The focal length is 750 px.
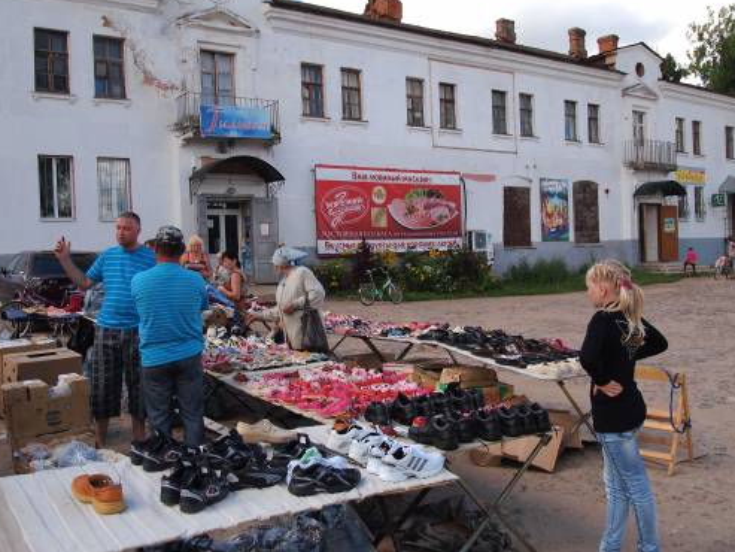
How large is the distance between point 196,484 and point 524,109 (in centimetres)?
2779

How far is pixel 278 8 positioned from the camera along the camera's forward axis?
22.5m

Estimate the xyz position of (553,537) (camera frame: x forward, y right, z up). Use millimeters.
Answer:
(4875, 1214, -1704)

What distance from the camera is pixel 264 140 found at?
2175cm

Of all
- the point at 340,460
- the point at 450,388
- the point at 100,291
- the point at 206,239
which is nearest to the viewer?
the point at 340,460

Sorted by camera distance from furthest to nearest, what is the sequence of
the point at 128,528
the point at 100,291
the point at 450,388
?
the point at 100,291
the point at 450,388
the point at 128,528

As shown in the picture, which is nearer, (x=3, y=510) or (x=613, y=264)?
(x=3, y=510)

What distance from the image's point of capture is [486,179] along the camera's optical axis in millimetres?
27740

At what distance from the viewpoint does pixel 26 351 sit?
321 inches

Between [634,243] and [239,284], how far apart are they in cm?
2655

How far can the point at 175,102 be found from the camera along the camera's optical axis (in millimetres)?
20784

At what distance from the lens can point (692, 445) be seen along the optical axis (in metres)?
6.56

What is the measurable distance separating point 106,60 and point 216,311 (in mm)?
13233

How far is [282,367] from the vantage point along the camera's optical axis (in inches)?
285

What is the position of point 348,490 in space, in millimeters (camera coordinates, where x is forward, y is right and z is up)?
(3555, -92, -1014)

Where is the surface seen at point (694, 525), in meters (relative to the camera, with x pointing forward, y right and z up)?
(5.02, 2.19, -1.68)

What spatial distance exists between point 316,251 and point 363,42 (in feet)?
23.6

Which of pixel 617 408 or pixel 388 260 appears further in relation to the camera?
pixel 388 260

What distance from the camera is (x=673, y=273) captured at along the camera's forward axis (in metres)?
31.5

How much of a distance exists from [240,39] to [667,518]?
1964cm

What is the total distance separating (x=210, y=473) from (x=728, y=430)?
5683 mm

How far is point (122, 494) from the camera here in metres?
3.43

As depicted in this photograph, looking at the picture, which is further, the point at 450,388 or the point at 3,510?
the point at 450,388
